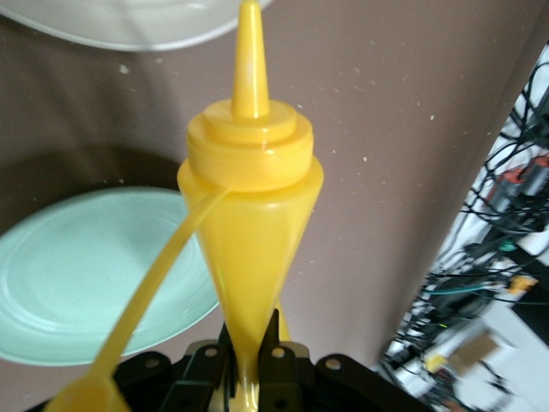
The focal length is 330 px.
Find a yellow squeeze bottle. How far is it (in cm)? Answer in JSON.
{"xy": [249, 143], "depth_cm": 9.3}
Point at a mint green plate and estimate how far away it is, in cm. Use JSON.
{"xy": [75, 261], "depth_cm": 25.0}
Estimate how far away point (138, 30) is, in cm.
16.2
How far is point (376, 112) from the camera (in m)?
0.310
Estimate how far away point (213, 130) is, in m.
0.095
